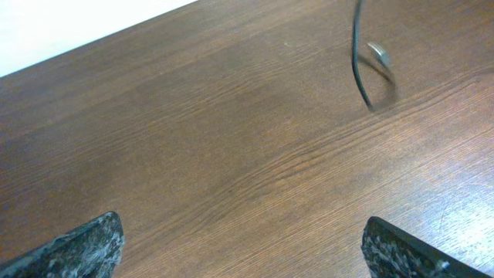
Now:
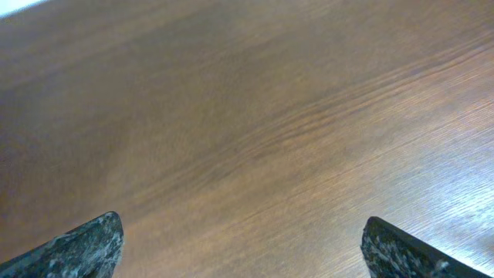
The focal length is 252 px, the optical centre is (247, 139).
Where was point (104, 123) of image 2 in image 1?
[105, 169]
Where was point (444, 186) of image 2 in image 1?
[433, 222]
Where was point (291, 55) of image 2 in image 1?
[281, 99]
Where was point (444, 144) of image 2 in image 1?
[429, 179]
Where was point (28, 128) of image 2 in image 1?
[32, 175]
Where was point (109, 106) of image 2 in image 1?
[110, 151]
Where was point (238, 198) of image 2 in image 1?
[234, 240]
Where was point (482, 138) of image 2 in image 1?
[465, 173]
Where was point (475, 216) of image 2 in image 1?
[467, 252]
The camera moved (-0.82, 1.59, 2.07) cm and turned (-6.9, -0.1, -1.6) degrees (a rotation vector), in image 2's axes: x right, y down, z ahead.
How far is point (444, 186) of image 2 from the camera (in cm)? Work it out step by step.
Same point in image 1: (433, 222)
Lens distortion: small
With the camera's turn undone = (433, 222) rotated by (6.9, 0.1, 1.6) degrees = (426, 195)
Parallax in x = 426 - 444 = -18 px
Pixels from centre = 426 - 247 = 179 px
Depth = (focal length * move right - pixels from centre * move ahead) / parallax = (252 * (-0.82) - 179 * 2.07) / (-18) = (-206.64 - 370.53) / (-18) = -577.17 / (-18) = 32.1 cm
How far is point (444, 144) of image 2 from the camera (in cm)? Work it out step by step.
Same point in image 1: (429, 179)
Lens distortion: small
With the camera's turn undone = (429, 179) rotated by (6.9, 0.1, 1.6) degrees = (427, 153)
Parallax in x = 427 - 444 = -17 px
Pixels from centre = 427 - 247 = 180 px
Depth = (focal length * move right - pixels from centre * move ahead) / parallax = (252 * (-0.82) - 180 * 2.07) / (-17) = (-206.64 - 372.6) / (-17) = -579.24 / (-17) = 34.1 cm
